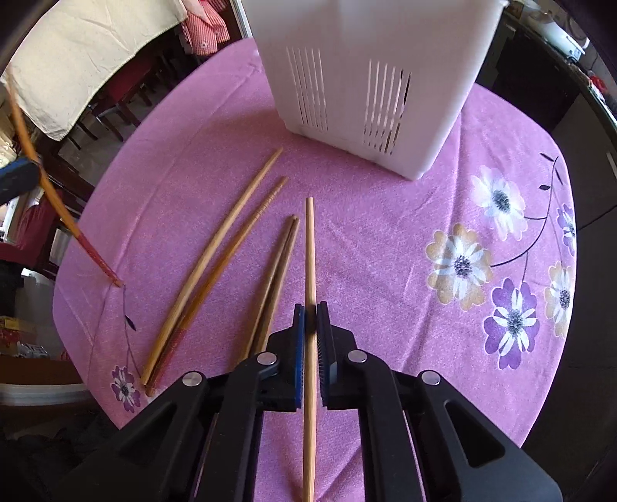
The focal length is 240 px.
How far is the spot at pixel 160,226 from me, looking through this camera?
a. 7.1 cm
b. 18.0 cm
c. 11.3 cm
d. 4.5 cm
b
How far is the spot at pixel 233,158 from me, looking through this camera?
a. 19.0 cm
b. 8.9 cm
a
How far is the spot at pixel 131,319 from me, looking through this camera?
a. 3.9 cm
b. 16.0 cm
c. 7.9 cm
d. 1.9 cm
b
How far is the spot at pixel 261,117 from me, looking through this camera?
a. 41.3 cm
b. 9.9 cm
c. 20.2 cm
c
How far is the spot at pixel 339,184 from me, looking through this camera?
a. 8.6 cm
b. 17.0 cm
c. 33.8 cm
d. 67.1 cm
b
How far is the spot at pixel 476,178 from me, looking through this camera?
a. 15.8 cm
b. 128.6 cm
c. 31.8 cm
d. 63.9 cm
a
